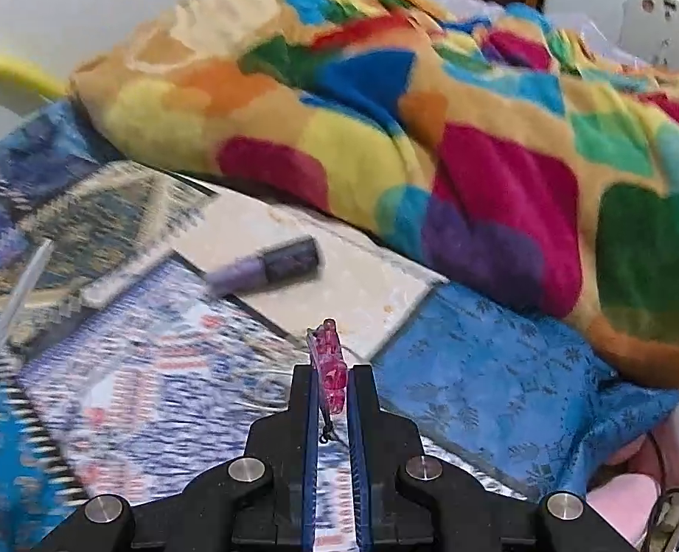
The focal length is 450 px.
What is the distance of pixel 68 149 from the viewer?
60.8 centimetres

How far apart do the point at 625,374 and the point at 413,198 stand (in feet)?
0.78

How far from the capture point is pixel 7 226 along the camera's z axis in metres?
0.40

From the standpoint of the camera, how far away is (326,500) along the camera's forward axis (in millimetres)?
226

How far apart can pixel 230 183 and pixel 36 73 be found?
0.96 m

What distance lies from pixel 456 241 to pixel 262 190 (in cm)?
20.6

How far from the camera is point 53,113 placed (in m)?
0.61

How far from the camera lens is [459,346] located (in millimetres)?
293

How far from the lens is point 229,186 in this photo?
47.4 cm

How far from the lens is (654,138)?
33.9 centimetres

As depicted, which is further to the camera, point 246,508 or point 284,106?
point 284,106

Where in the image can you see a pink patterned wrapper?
[326, 362]

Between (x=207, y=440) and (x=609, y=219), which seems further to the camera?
(x=609, y=219)

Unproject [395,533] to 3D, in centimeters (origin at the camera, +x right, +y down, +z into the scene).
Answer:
(0.9, 4.0, 6.3)

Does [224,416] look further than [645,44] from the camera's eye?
No

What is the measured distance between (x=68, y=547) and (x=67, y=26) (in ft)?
4.76

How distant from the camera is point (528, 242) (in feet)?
1.10

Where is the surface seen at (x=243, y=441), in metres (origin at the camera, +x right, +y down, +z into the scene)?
(-0.056, 0.097, 0.252)
